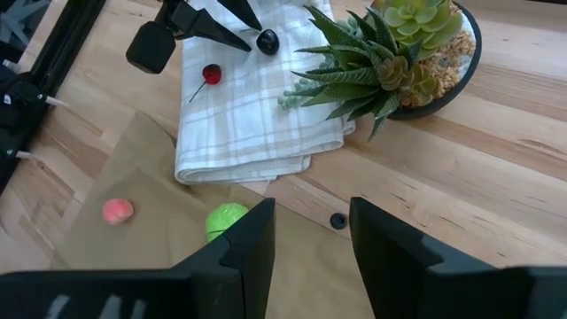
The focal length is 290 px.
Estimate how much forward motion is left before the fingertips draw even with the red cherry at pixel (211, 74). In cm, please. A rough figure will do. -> 26 centimetres
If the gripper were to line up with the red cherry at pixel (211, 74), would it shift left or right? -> left
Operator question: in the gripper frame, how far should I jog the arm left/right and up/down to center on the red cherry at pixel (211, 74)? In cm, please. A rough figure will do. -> 10 centimetres left, 3 centimetres up
